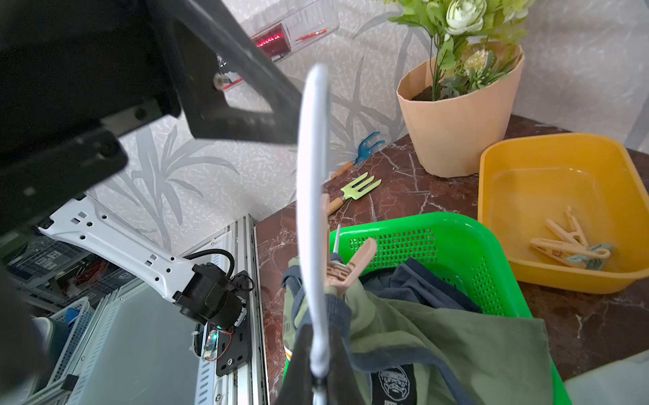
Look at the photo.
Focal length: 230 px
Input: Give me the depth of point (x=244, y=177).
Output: 673 millimeters
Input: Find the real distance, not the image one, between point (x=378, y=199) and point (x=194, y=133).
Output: 466 millimeters
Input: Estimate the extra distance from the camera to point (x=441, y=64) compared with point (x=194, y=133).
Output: 292 millimeters
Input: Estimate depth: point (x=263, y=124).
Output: 93 millimeters
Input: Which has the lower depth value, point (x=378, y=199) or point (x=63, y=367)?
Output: Point (x=378, y=199)
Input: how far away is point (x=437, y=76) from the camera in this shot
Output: 441 millimeters
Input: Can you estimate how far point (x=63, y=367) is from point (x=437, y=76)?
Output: 1218 millimeters
